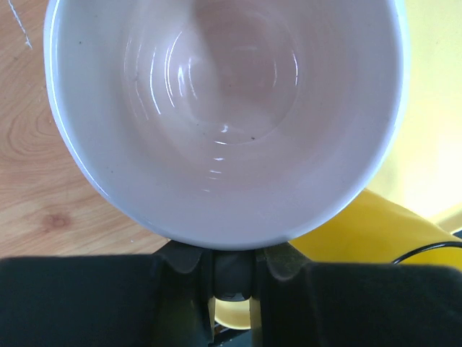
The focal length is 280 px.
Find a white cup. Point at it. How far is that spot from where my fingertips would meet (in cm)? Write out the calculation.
Where the fingertips would meet: pixel (234, 211), depth ≈ 14.9 cm
White cup: pixel (229, 122), depth ≈ 14.6 cm
Forward = object depth − fingertip depth = 14.6 − 14.9 = -0.3 cm
Right of the fingertips ≈ -0.2 cm
Down from the fingertips ≈ -4.6 cm
Total distance = √(forward² + right² + down²) = √((-0.3)² + (-0.2)² + (-4.6)²) = 4.6 cm
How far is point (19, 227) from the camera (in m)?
0.160
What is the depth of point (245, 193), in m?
0.105
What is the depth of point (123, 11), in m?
0.096
